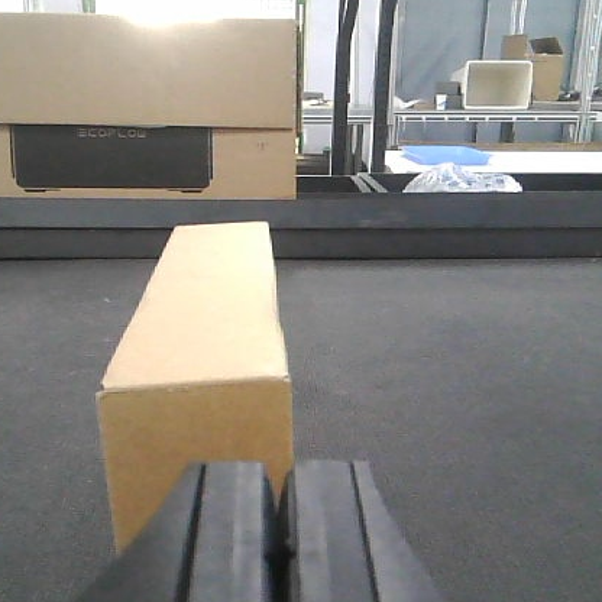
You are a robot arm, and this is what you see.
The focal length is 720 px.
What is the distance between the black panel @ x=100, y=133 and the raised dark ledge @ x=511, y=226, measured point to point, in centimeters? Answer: approx 53.9 cm
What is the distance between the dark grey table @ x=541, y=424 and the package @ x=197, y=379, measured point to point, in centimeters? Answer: approx 38.2 cm
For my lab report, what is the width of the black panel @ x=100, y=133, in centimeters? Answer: Close to 7.5 cm.
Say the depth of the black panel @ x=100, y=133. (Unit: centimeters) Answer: Roughly 89.9 cm.
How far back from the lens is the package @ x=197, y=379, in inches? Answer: 7.7 in.
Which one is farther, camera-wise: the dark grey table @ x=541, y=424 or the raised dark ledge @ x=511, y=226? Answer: Farther: the raised dark ledge
